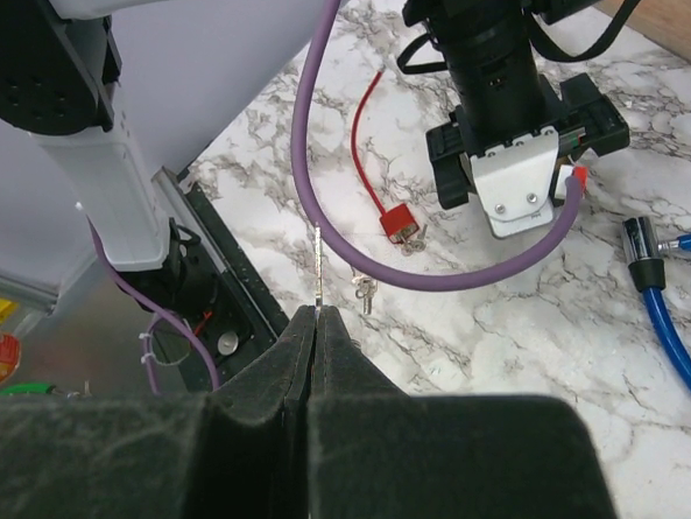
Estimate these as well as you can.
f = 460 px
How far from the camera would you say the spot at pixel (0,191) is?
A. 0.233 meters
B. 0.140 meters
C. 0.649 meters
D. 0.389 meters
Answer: C
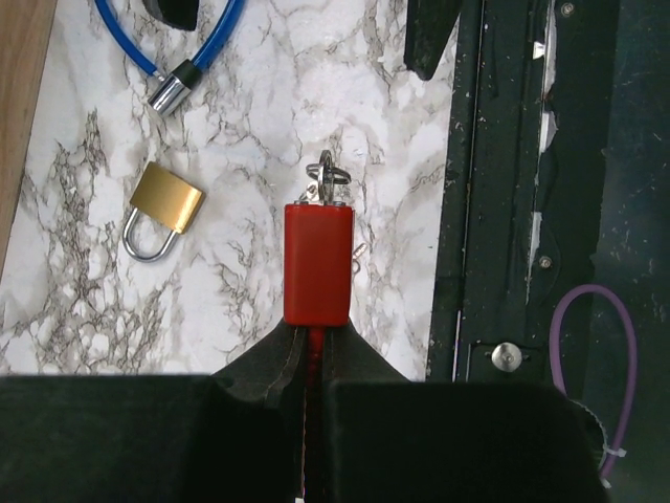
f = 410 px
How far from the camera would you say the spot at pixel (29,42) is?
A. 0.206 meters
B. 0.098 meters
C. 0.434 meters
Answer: C
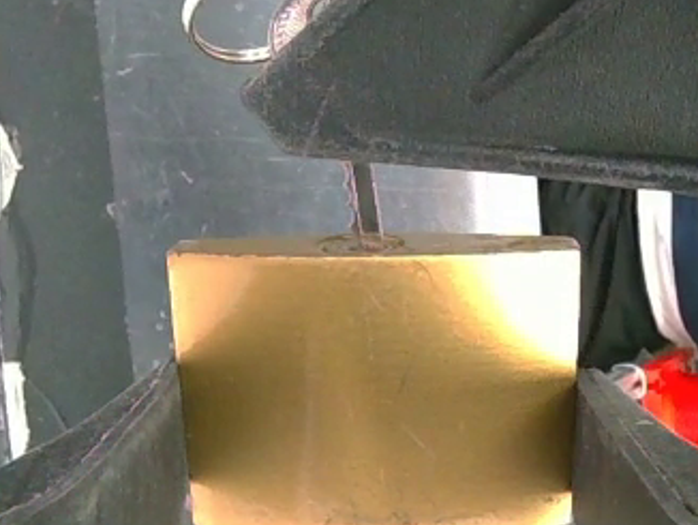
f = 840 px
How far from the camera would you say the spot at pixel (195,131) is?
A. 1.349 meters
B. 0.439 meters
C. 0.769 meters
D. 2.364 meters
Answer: B
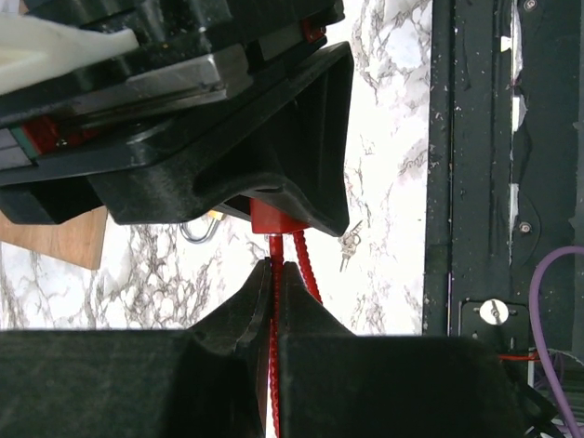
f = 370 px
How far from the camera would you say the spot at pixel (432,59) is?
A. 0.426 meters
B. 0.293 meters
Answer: A
